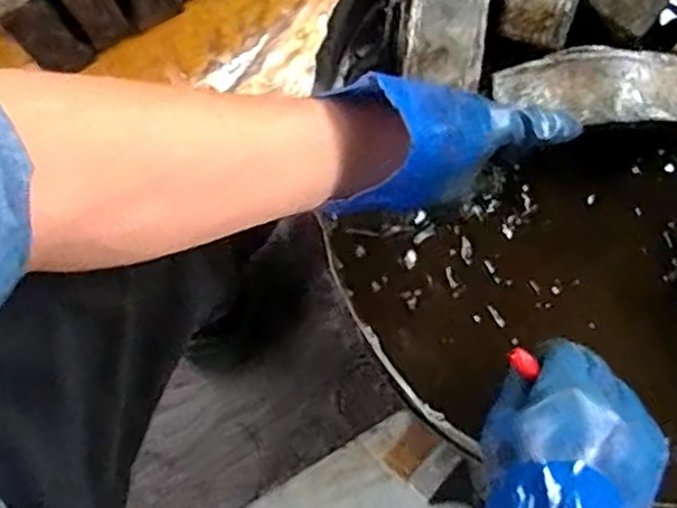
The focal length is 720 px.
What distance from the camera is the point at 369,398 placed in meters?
0.865

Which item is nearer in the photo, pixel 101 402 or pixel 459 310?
pixel 101 402

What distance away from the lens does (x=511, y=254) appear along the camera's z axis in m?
0.566

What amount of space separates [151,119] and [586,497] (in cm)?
30.7

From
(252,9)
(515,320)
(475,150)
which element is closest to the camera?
(475,150)

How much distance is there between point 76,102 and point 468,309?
1.086 ft

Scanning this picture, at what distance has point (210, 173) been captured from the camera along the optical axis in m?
0.378

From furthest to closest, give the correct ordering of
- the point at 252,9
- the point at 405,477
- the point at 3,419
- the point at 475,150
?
the point at 252,9, the point at 405,477, the point at 475,150, the point at 3,419

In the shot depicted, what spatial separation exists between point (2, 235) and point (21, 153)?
3.4 cm

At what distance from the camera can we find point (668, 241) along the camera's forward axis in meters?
0.550

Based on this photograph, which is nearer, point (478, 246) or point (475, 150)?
point (475, 150)

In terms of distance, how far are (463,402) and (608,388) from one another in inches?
5.27

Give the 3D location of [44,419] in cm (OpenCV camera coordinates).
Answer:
(-16.3, 9.2, 42.3)

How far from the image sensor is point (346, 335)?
0.889 meters

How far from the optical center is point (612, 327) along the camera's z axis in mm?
541

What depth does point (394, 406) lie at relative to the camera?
85.6 cm

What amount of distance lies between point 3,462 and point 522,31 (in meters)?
0.475

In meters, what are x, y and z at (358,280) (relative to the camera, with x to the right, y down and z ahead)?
(0.017, 0.021, 0.580)

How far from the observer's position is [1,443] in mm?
415

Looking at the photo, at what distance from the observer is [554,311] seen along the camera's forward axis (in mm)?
549

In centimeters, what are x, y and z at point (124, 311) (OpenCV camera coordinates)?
(-12.6, 3.4, 44.4)

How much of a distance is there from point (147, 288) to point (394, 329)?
20.4cm

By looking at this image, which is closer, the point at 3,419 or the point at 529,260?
the point at 3,419
